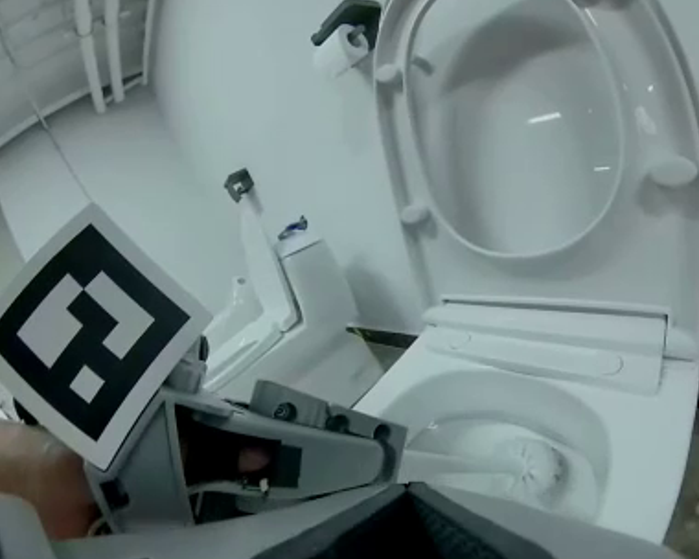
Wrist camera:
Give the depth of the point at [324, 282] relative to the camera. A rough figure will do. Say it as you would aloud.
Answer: Nine hundred sixty-nine millimetres
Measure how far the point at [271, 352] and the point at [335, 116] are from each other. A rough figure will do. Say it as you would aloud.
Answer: Seven hundred seventy-five millimetres
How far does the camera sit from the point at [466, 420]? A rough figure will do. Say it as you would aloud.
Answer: Three hundred forty-nine millimetres
